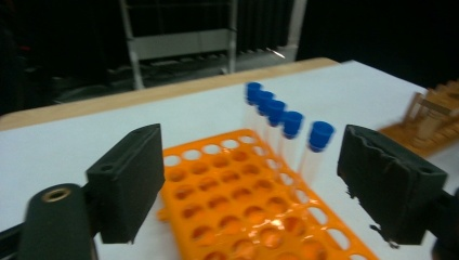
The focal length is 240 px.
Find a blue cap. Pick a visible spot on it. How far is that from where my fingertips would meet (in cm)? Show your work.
Where the fingertips would meet: at (249, 146), depth: about 11.4 cm
Blue cap: at (323, 130), depth: about 15.2 cm
Ahead = object depth - fingertip depth = 15.2 - 11.4 = 3.8 cm
Right of the fingertips: about 5.1 cm
Down from the fingertips: about -0.7 cm
Straight-line distance = sqrt(ahead^2 + right^2 + down^2) = sqrt(3.8^2 + 5.1^2 + (-0.7)^2) = 6.4 cm
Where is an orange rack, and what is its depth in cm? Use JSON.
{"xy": [244, 212], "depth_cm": 19.6}
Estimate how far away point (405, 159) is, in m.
0.069
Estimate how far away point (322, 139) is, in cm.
15.2
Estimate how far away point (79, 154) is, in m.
0.311
